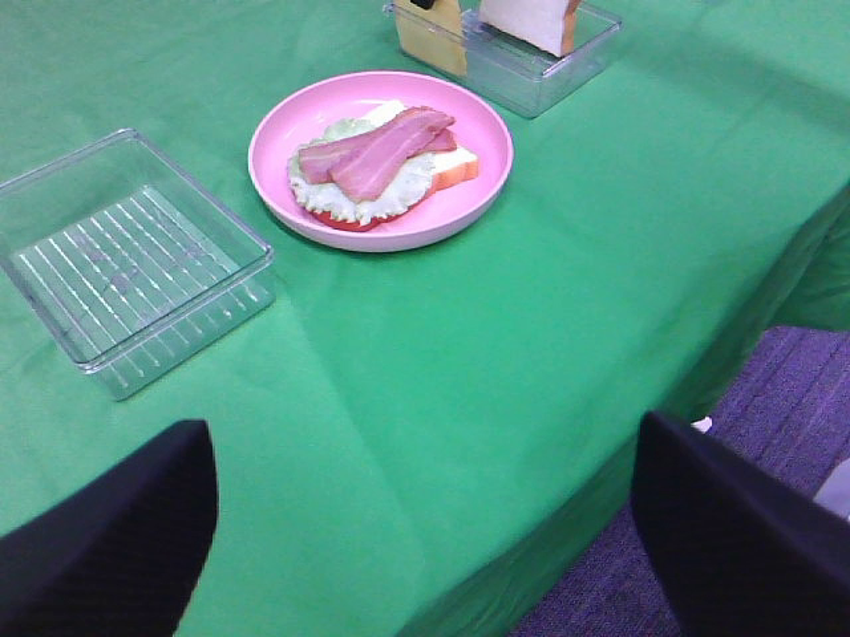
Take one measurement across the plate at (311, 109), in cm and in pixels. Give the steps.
Physical size ≈ 20.7 cm
Opposite edges: (249, 161), (511, 161)
Size in the image = 511 - 249 = 262 px
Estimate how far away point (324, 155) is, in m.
0.513
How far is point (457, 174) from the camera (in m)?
0.528
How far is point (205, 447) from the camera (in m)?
0.114
